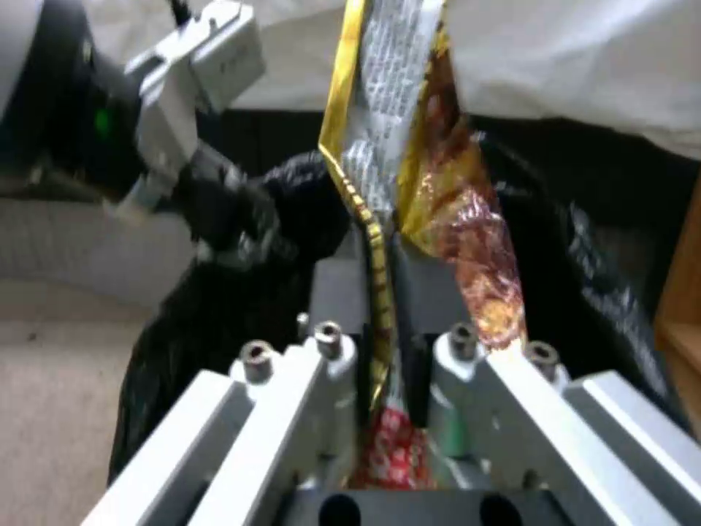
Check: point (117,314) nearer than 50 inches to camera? yep
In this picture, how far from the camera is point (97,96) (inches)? I'd estimate 5 inches.
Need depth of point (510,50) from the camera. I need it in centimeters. I'd say 48 centimeters.
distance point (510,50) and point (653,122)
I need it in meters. About 0.22 meters, straight-line.
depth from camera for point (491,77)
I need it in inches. Looks like 19 inches.
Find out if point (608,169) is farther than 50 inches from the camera nope
